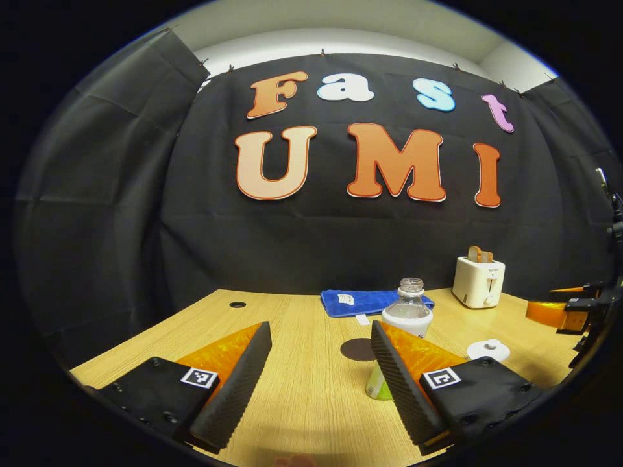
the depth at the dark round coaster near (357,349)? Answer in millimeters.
approximately 370 mm
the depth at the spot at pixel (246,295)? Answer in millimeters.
approximately 718 mm
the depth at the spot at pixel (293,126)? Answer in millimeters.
approximately 721 mm
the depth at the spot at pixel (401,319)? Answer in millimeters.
approximately 201 mm
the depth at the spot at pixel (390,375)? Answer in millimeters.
approximately 83 mm
